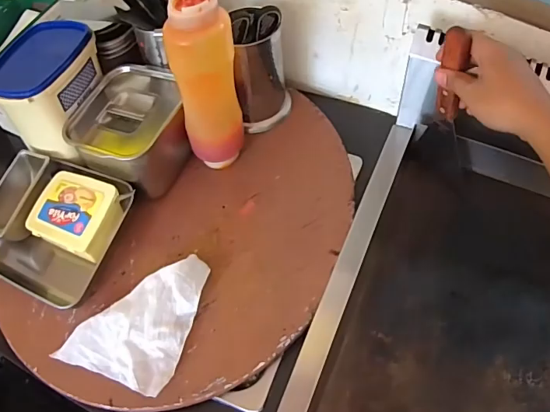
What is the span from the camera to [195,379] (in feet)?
1.766

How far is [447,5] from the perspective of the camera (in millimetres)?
562

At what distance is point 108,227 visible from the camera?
2.094ft

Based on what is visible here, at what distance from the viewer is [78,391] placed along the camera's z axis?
0.546 meters

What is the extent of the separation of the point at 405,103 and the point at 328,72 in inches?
7.37

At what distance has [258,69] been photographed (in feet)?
2.164

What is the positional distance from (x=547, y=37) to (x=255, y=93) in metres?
0.413

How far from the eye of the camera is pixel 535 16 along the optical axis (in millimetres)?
502

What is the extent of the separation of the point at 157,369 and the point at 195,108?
318mm

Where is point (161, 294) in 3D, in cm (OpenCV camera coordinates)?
(-14.3, 10.6, 57.5)

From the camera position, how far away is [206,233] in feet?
2.121

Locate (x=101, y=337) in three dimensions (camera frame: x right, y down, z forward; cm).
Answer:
(-22.3, 15.6, 55.7)

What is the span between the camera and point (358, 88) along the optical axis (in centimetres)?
75.1

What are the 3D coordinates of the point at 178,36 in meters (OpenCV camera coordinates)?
(-0.113, -0.186, 0.502)

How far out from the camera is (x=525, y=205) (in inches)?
21.03
